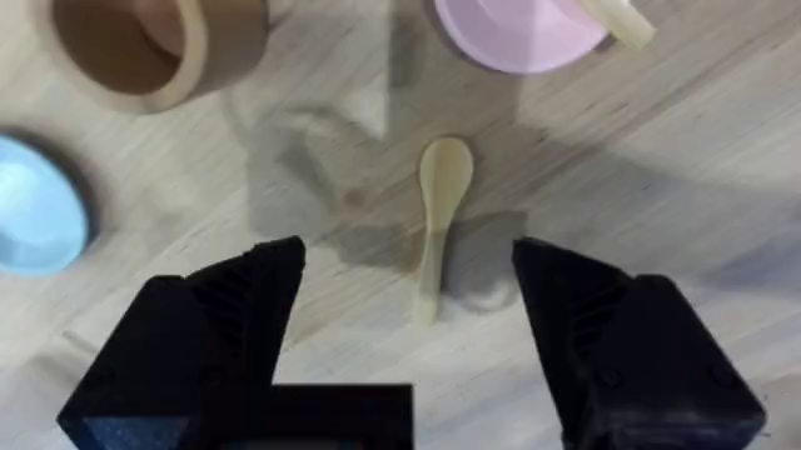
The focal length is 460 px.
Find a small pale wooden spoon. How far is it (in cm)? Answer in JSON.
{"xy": [446, 164], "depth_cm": 21.7}
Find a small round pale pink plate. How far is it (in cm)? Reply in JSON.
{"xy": [523, 36], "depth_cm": 18.8}
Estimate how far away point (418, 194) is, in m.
0.23
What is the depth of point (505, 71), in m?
0.19
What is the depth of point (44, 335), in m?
0.29
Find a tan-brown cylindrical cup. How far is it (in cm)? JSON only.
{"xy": [148, 51], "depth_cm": 18.8}
